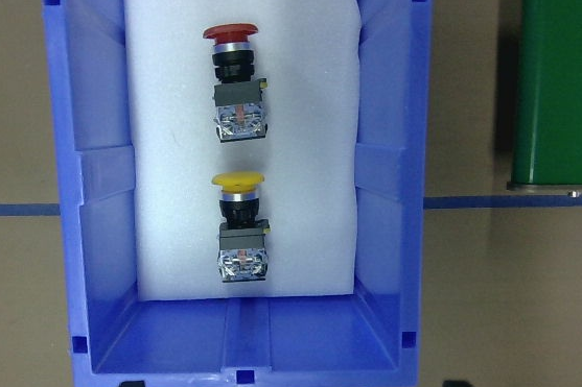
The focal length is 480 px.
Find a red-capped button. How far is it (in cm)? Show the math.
Pixel: (229, 32)
Endpoints: (203, 36), (257, 31)
Size in pixels = √((257 - 203)² + (36 - 31)²) = 54 px
True size ≈ 3.7 cm
Distance from the camera = focal length × true size / size in pixels = 480 × 3.7 / 54 = 32.9 cm
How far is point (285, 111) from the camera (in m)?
0.36
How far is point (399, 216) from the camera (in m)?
0.27
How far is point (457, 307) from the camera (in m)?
0.42
